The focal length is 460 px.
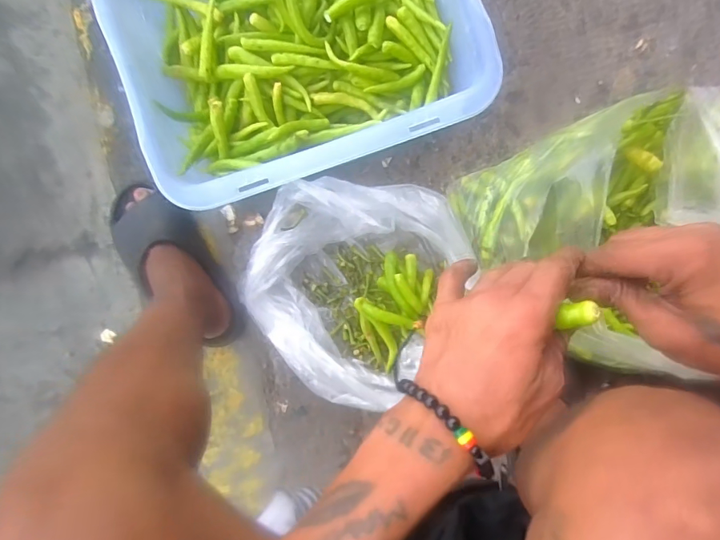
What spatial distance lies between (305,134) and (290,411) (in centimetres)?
37.1

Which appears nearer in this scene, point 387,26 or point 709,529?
point 709,529

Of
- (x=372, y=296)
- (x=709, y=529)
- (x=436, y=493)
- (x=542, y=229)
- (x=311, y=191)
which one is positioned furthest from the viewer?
(x=372, y=296)

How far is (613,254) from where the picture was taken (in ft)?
0.85

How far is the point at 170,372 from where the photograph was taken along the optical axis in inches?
14.73

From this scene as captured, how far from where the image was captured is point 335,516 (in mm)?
213

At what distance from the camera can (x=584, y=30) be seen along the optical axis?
64.5 centimetres

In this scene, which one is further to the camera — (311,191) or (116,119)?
(116,119)

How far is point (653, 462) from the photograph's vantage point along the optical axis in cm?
14.3

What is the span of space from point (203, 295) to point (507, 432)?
0.46 m

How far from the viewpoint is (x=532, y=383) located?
22.8 cm

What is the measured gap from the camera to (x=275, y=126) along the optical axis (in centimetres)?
57.8

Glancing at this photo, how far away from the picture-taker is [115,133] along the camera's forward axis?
0.69m

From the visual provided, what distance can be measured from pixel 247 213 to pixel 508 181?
0.35m

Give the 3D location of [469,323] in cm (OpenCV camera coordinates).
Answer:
(6.1, 3.0, 24.8)

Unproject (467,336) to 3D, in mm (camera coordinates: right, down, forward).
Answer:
(59, 37, 245)

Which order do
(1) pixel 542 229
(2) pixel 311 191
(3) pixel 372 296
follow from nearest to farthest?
(1) pixel 542 229 → (2) pixel 311 191 → (3) pixel 372 296

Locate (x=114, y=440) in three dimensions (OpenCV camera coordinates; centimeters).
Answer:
(-13.8, 9.7, 26.0)

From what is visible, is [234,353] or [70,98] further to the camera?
[70,98]

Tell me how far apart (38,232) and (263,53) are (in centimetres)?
63.9

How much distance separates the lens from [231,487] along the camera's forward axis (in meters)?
0.64

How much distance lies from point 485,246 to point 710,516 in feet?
1.45
